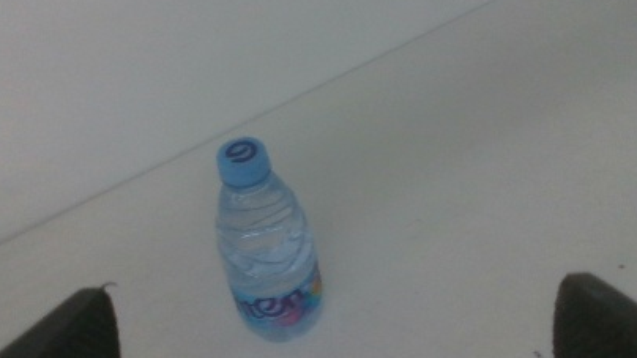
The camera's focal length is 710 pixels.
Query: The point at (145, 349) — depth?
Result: Roughly 52.8 centimeters.
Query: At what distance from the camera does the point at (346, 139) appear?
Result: About 66.3 centimeters.
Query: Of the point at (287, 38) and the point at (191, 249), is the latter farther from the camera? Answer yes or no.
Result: no
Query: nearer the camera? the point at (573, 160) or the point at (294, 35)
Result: That's the point at (573, 160).
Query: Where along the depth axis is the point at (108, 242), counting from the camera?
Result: Estimated at 61.3 centimeters.
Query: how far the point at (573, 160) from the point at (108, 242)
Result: Around 39.9 centimeters, point to point.
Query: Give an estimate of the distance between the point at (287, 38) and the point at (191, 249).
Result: About 23.3 centimeters.
